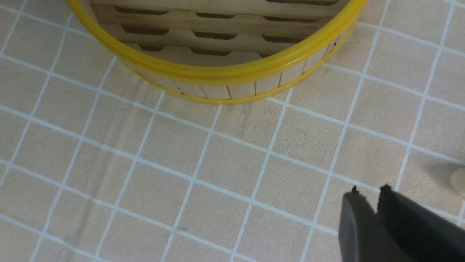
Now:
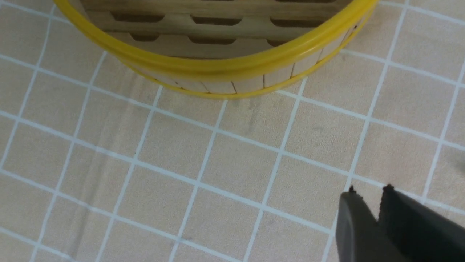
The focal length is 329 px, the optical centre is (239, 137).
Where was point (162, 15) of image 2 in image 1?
[167, 29]
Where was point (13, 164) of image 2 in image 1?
[24, 159]
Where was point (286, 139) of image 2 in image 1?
[273, 140]
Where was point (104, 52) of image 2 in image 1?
[113, 60]
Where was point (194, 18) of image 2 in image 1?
[195, 32]
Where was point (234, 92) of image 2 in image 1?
[229, 97]
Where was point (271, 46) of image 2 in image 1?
[262, 57]
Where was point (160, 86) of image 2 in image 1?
[163, 92]
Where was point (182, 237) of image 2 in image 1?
[178, 228]
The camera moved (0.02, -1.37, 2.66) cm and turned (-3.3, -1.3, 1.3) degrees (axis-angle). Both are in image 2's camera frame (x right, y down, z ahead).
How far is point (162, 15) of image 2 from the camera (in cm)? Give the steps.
Match in image 1: (167, 29)
Lens distortion: small
Corrected for the turn = (167, 29) rotated by (3.3, 1.3, -1.3) degrees = (171, 10)
Shift in x = 171 − 162 = 9 px, too small to triangulate
Depth by eye ≈ 21.8 cm
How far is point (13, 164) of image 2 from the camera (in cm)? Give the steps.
Match in image 1: (24, 159)
Lens distortion: small
Corrected for the turn = (24, 159) rotated by (3.3, 1.3, -1.3) degrees = (35, 145)
Shift in x = 35 − 13 = 22 px
Pixels from centre = 35 − 239 = -204 px
Depth = (focal length × move right − pixels from centre × move ahead) ÷ shift = (329 × 0.02 − (-204) × 2.66) ÷ 22 = (6.58 − (-542.64)) ÷ 22 = 549.22 ÷ 22 = 25.0 cm
